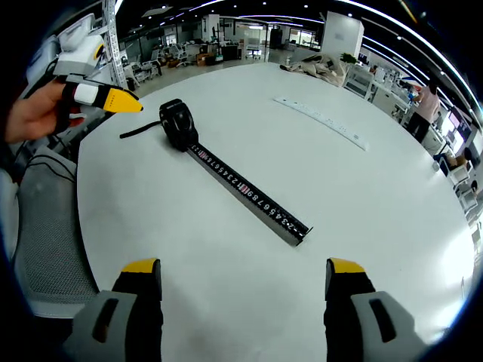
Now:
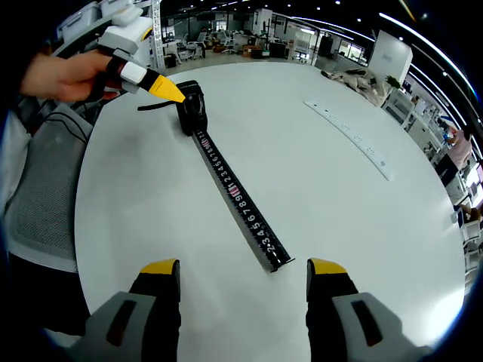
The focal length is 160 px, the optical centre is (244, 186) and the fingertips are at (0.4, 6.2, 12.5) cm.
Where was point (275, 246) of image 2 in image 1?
[293, 223]
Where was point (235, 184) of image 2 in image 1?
[243, 183]
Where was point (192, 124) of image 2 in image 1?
[185, 140]
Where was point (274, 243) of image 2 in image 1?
[292, 221]
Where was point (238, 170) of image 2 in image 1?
[240, 171]
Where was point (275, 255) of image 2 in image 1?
[296, 230]
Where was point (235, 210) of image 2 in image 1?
[251, 204]
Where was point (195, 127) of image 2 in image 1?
[188, 142]
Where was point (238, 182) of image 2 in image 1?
[245, 180]
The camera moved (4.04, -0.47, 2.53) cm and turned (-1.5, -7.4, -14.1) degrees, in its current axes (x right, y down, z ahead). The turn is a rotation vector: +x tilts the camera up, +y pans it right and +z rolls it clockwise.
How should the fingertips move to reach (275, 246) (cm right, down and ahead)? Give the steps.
Match in image 1: (293, 223)
Lens distortion: small
Without the rotation = (293, 223) rotated by (1.5, 7.4, 14.1) degrees = (305, 234)
Parallax in x = 305 - 275 = 30 px
Pixels from centre = 305 - 244 = 61 px
Depth = (focal length * move right - pixels from centre * move ahead) / parallax = (160 * 4.04 - 61 * 2.53) / 30 = (646.4 - 154.33) / 30 = 492.07 / 30 = 16.4 cm
Right of the camera: about 3.4 cm
Down from the camera: about 6.5 cm
Offset = (right, down, depth) - fingertips = (3.4, 6.5, 16.4) - (0.4, 6.2, 12.5) = (3.0, 0.3, 3.9) cm
Would closing now pinch that exact spot? no
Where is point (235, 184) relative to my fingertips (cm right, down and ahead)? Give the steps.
Match in image 1: (243, 183)
Lens distortion: small
Without the rotation = (243, 183) rotated by (1.5, 7.4, 14.1) degrees = (265, 181)
Parallax in x = 265 - 235 = 30 px
Pixels from centre = 265 - 244 = 21 px
Depth = (focal length * move right - pixels from centre * move ahead) / parallax = (160 * 4.04 - 21 * 2.53) / 30 = (646.4 - 53.13) / 30 = 593.27 / 30 = 19.8 cm
Right of the camera = (x - centre x) * depth / focal length = (235 - 244) * 19.8 / 160 = -1.1 cm
Down from the camera = (y - centre y) * depth / focal length = (184 - 186) * 19.8 / 160 = -0.2 cm
Offset = (right, down, depth) - fingertips = (-1.1, -0.2, 19.8) - (0.4, 6.2, 12.5) = (-1.5, -6.4, 7.3) cm
Would closing now pinch that exact spot? no
